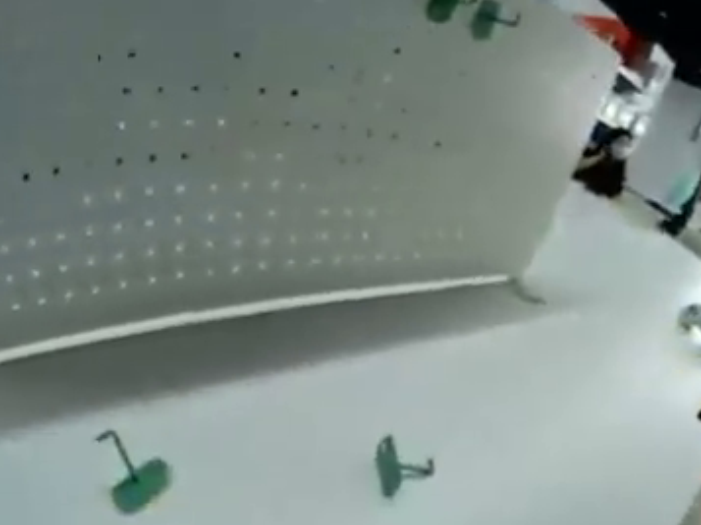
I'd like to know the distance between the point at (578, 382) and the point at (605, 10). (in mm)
Approximately 4722 millimetres
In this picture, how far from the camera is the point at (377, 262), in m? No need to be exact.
Approximately 0.45 metres
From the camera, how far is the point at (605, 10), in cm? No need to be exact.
Approximately 329 centimetres
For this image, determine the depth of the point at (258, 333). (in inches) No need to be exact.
Approximately 15 inches
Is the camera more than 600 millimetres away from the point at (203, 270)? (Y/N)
N
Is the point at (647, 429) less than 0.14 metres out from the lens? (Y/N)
N
